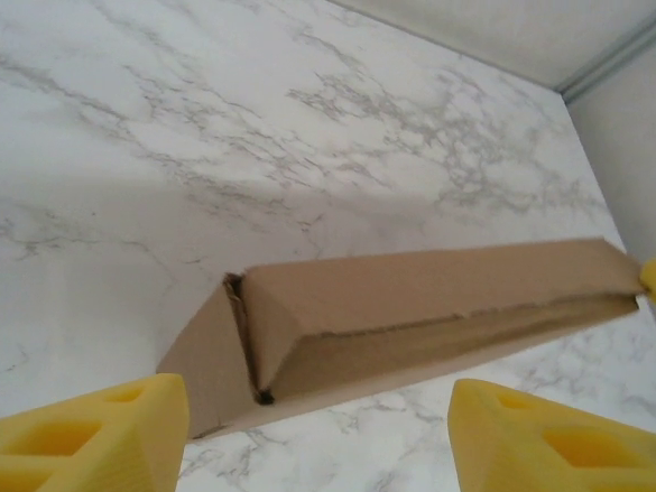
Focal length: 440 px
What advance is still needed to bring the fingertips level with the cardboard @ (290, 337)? approx. 1.6 in
